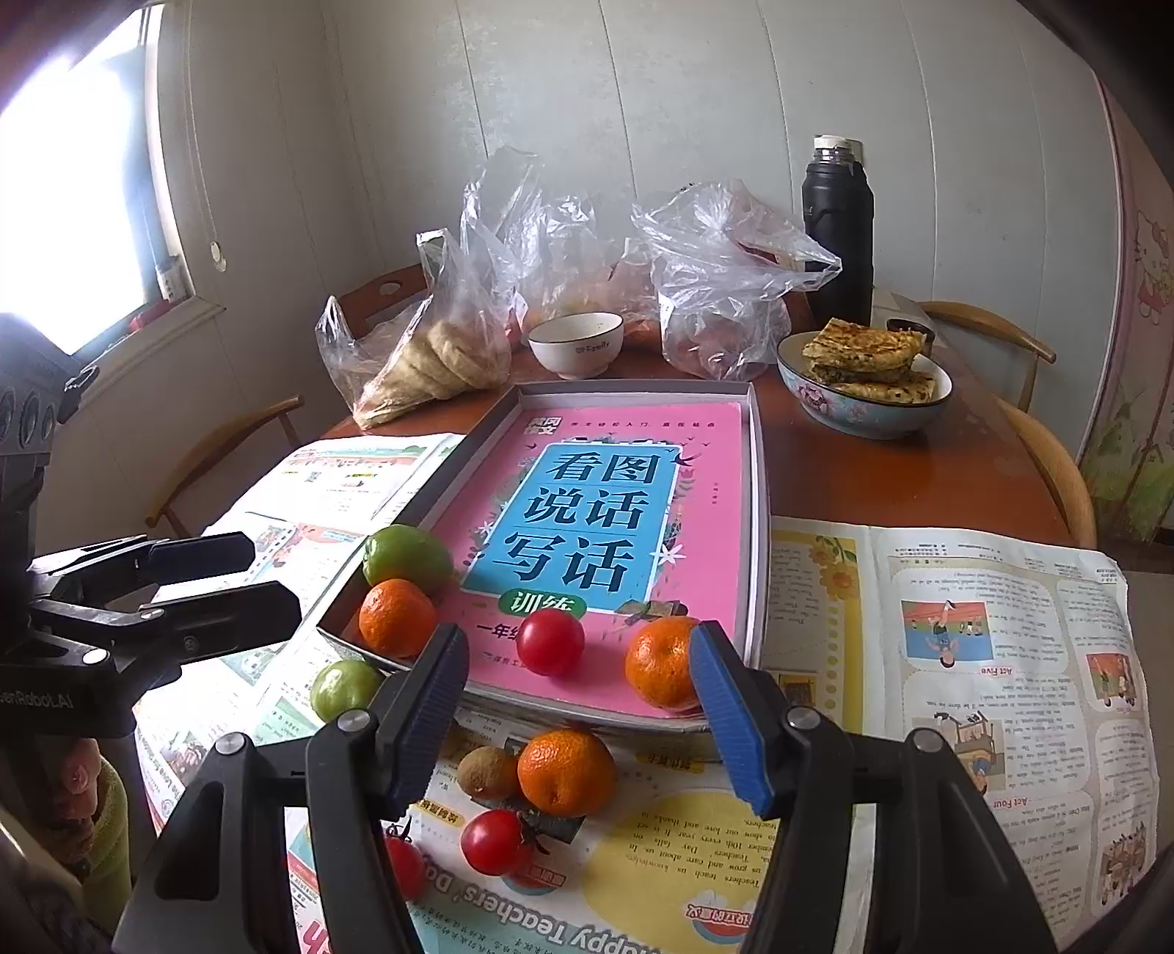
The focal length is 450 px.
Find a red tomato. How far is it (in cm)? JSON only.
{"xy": [548, 641], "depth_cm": 19.7}
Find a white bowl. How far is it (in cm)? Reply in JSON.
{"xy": [572, 346], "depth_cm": 46.2}
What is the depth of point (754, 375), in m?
0.449
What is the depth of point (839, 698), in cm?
18.0
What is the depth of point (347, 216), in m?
1.053
